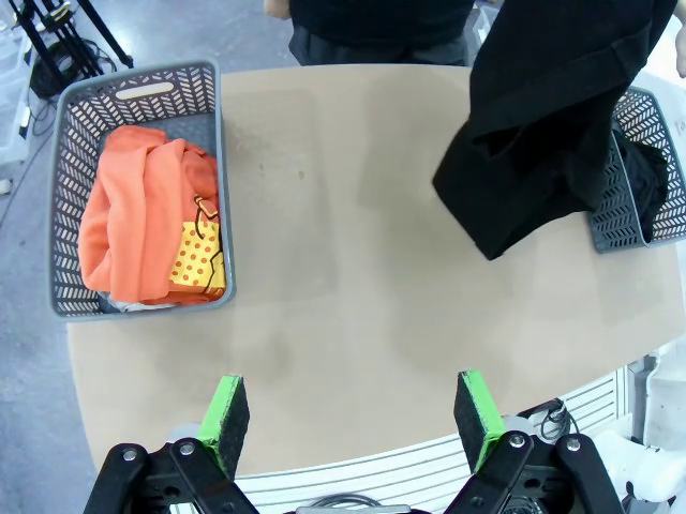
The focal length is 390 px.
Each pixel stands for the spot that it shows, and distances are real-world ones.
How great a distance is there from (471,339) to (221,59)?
155.6 cm

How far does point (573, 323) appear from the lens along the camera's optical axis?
57.7 cm

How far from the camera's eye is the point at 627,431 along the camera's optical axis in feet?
2.33

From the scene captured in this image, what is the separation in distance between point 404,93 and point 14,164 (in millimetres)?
1749

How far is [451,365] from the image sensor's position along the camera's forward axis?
1.753 ft

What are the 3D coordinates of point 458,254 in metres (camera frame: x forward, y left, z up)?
(0.560, -0.173, 0.006)

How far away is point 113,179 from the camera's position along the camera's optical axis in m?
0.35

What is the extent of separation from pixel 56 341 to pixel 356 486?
130.1 cm

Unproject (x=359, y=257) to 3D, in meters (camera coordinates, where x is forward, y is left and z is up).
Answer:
(0.536, -0.024, 0.001)

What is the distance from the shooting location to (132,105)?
1.514 feet

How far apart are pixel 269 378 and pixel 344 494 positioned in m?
0.31

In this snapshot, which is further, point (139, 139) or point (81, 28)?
point (81, 28)

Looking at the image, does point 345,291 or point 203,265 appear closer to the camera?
point 203,265

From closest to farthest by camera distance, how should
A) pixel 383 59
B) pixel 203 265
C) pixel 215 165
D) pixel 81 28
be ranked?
pixel 203 265, pixel 215 165, pixel 383 59, pixel 81 28

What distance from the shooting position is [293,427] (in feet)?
1.60

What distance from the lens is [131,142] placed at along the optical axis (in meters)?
0.45

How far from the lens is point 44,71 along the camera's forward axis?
1319 millimetres

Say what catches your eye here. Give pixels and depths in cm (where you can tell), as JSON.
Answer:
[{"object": "black garment", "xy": [547, 118]}, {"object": "table", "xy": [343, 278], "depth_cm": 52.9}]
